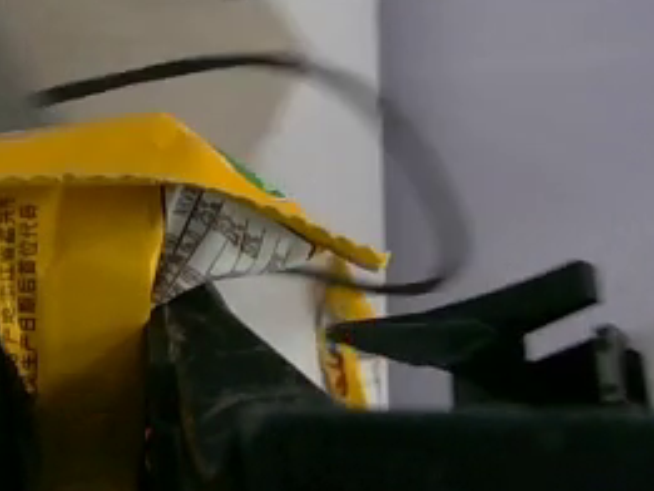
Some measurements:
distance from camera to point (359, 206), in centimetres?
about 81.9 cm
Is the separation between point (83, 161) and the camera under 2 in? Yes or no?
no
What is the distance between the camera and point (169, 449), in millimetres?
about 34 mm
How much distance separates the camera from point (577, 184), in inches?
about 33.1 in
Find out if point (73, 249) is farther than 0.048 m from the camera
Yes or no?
yes
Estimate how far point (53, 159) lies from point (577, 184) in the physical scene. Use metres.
about 0.767 m
